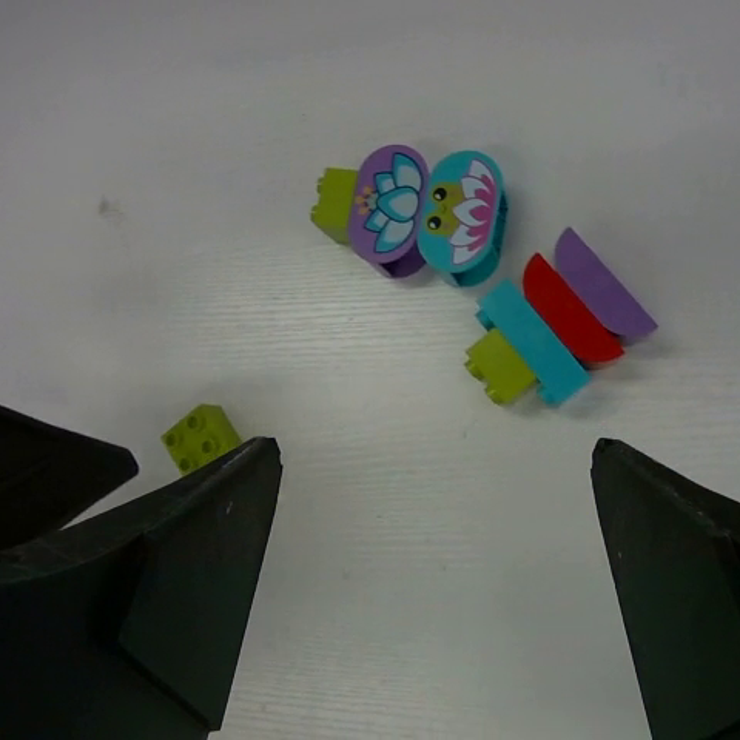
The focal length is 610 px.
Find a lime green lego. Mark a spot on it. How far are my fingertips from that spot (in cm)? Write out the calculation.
Where the fingertips would meet: pixel (432, 452), depth ≈ 14.9 cm
Lime green lego: pixel (202, 435), depth ≈ 33.1 cm
Forward = object depth - fingertip depth = 33.1 - 14.9 = 18.2 cm
Right of the fingertips ≈ -12.5 cm
Down from the fingertips ≈ 1.6 cm
Distance = √(forward² + right² + down²) = √(18.2² + (-12.5)² + 1.6²) = 22.1 cm
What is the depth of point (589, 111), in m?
0.322
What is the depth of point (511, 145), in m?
0.329
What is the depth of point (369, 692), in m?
0.312
